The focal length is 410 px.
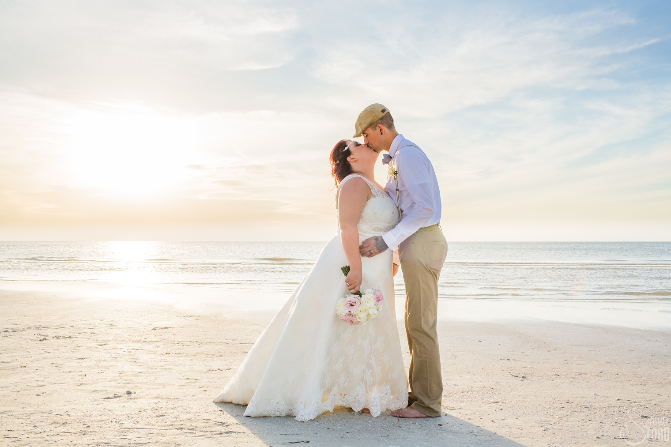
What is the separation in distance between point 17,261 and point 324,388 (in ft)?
116

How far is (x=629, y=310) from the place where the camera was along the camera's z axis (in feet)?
29.8

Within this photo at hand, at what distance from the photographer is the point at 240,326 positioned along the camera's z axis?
22.6 feet

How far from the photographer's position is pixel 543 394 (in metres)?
3.65

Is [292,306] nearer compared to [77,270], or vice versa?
[292,306]

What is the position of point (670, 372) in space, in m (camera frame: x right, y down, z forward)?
(3.60, 1.60, 4.39)

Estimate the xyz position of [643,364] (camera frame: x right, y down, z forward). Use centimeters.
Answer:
(354, 162, 469)

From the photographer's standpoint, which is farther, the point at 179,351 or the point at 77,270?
the point at 77,270

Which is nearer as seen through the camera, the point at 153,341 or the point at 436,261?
the point at 436,261

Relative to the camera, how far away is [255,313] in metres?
8.19

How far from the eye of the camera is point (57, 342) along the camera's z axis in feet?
17.6

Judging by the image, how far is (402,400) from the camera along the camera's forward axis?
317 cm

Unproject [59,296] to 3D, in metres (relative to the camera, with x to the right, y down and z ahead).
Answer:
(-6.79, 1.79, 10.04)

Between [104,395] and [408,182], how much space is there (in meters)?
3.09

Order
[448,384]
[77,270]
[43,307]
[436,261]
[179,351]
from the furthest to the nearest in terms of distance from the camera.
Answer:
[77,270], [43,307], [179,351], [448,384], [436,261]

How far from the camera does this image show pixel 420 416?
3.09 metres

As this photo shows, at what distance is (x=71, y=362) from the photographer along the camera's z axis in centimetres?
445

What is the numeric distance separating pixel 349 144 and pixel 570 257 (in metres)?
45.4

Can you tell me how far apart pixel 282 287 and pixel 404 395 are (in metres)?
10.6

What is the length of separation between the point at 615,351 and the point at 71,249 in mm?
74045

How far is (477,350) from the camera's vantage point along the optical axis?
537cm

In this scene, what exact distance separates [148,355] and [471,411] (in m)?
3.67

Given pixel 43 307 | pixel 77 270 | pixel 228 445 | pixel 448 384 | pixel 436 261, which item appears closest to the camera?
pixel 228 445
